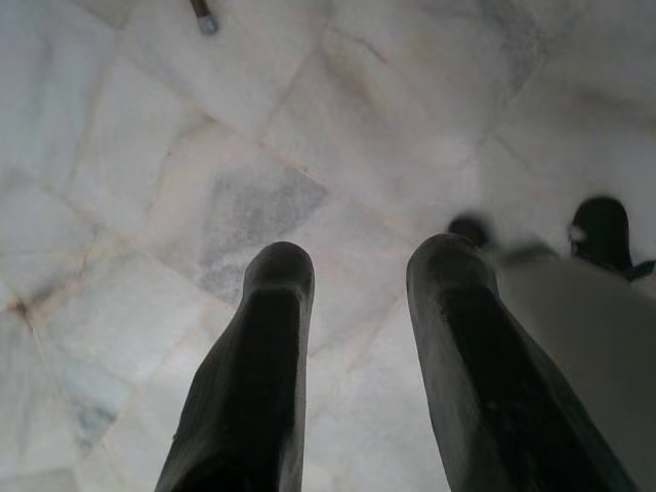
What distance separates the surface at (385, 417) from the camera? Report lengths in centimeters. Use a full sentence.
The z-distance from the camera to the surface at (385, 417) is 62.9 centimeters.

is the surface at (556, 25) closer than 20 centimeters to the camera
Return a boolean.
False

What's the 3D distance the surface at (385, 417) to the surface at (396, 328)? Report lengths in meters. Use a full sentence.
The distance separating the surface at (385, 417) and the surface at (396, 328) is roughly 0.143 meters.

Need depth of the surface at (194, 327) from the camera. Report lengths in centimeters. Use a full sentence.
From the viewpoint of this photo, the surface at (194, 327) is 65.9 centimeters away.

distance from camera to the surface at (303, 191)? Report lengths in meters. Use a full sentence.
Relative to the camera, the surface at (303, 191) sits at a depth of 0.591 meters.

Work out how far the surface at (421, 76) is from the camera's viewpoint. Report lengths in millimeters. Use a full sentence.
The surface at (421, 76) is at a depth of 542 millimeters.

